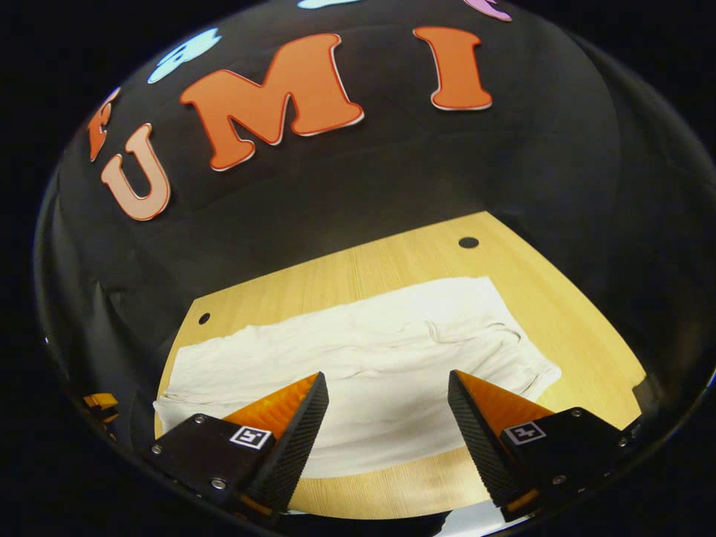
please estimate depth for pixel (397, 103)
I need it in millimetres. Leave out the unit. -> 355
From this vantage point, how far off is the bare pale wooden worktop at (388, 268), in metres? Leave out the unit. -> 0.556
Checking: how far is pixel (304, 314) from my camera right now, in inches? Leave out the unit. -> 20.0
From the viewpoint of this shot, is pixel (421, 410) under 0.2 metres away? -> No.
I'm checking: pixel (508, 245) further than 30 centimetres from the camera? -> Yes.
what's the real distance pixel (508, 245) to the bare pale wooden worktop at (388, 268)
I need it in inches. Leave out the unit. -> 12.2
